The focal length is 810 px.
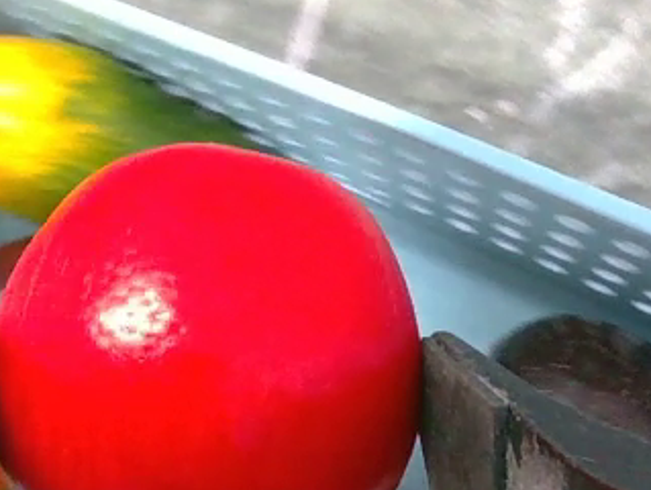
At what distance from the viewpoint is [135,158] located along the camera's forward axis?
0.448 feet

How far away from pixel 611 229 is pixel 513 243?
44 millimetres

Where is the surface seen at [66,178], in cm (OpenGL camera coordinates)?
(-8.0, 2.0, -24.0)

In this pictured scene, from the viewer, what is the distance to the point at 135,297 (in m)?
0.117

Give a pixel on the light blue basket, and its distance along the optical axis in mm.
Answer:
(556, 203), 207 mm

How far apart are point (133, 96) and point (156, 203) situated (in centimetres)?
13.1

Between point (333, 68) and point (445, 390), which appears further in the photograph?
point (333, 68)

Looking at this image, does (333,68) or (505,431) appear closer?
(505,431)

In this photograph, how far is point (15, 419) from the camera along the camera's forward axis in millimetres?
120

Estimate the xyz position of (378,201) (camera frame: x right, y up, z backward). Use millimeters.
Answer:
(17, 15, -275)

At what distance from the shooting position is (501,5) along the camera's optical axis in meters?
0.297

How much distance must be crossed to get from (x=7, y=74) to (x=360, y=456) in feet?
0.557

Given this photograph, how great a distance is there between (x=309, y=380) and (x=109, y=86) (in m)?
0.155

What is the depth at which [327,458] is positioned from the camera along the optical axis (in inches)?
4.74

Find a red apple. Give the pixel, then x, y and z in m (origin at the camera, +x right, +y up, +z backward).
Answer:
[207,348], at (-0.017, -0.015, -0.115)

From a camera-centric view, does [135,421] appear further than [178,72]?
No

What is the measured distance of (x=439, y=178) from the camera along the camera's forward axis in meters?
0.228

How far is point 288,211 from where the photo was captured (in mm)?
130

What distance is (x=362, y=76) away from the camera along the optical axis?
0.301 meters
